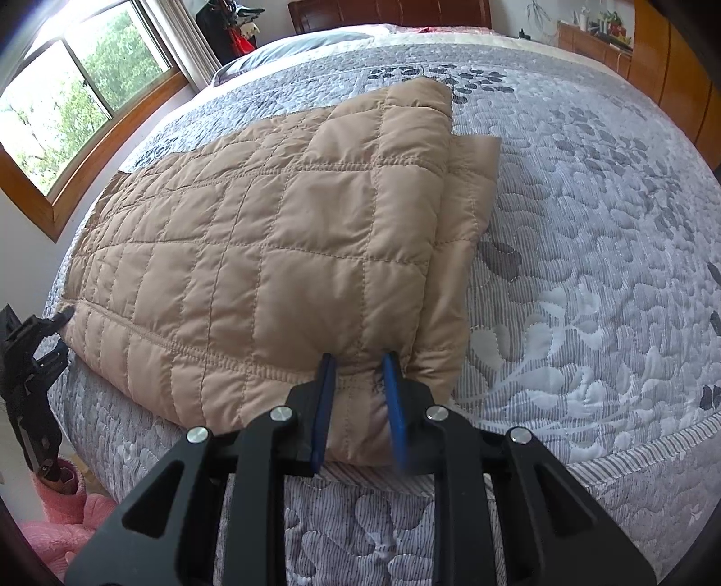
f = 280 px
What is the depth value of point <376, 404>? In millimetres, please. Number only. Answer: 113
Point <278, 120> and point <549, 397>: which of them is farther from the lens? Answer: point <278, 120>
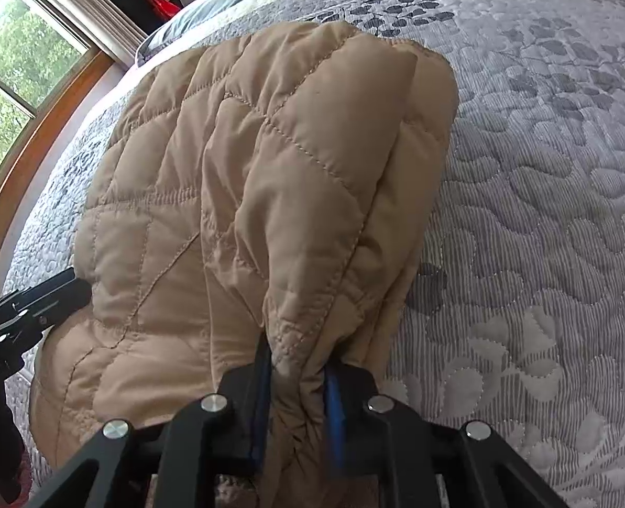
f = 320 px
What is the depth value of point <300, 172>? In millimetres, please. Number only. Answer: 95
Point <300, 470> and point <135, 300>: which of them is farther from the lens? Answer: point <135, 300>
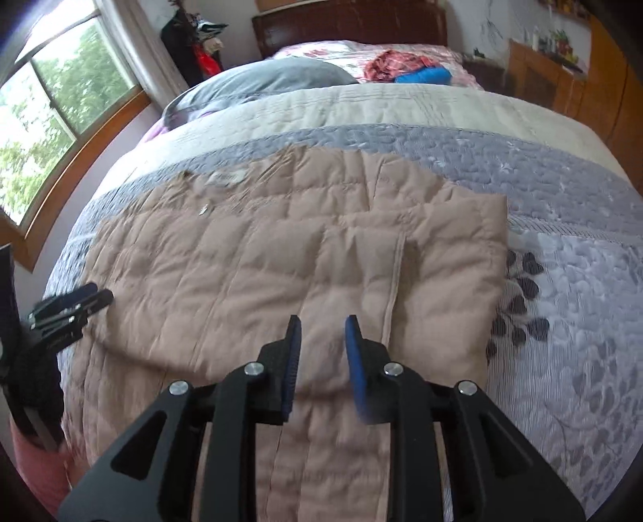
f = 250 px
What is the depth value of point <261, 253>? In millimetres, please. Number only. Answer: 176
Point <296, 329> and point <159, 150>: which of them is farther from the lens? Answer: point <159, 150>
